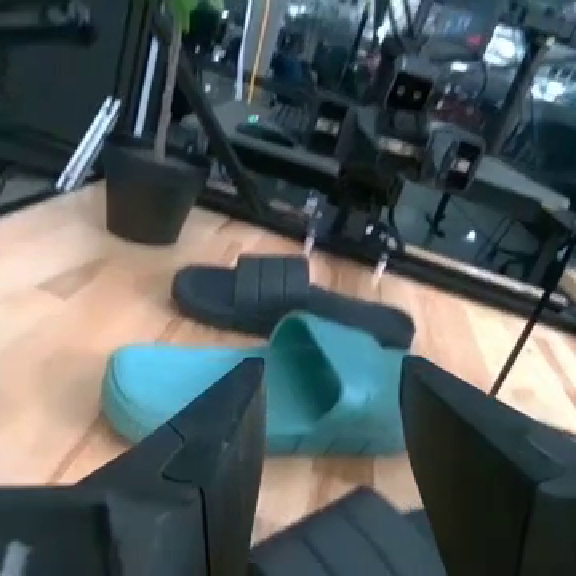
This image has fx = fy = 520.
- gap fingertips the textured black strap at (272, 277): 37.1 cm.
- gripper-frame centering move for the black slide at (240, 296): 5.7 cm left; 11.3 cm down.
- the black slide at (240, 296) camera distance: 46.0 cm.
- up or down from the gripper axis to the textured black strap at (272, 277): Down.
